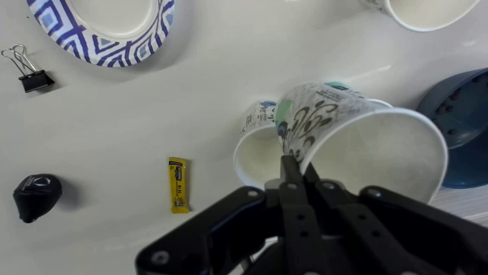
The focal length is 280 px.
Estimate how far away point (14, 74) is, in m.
0.360
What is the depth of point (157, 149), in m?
0.422
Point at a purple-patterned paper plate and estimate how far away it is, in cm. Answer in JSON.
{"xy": [114, 40], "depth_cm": 33.5}
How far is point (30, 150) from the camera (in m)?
0.415
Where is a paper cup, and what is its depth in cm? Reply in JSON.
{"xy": [370, 143], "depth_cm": 19.2}
